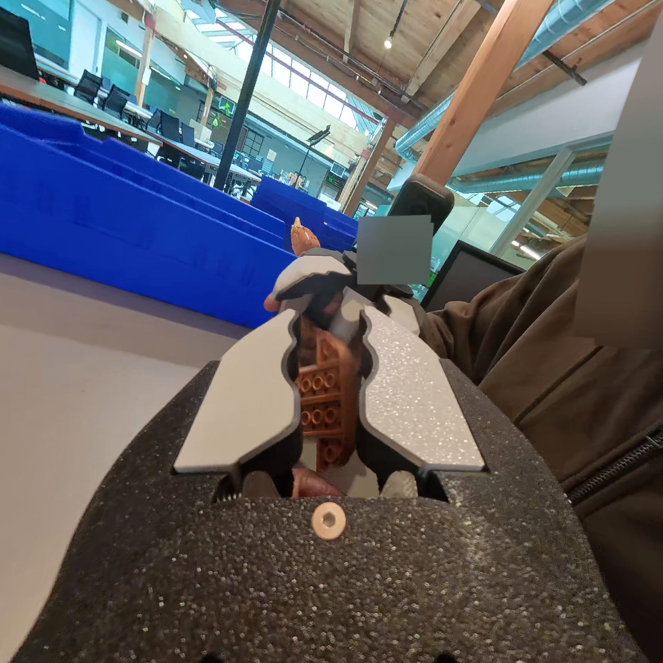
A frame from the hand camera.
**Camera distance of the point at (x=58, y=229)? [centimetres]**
~23.1 centimetres

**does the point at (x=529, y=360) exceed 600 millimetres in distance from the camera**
no

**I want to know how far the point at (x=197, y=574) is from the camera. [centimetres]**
~4.3 centimetres

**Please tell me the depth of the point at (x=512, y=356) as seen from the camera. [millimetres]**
~299 millimetres

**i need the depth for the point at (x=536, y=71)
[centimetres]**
~318.9 centimetres

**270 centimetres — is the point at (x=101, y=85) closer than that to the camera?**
no

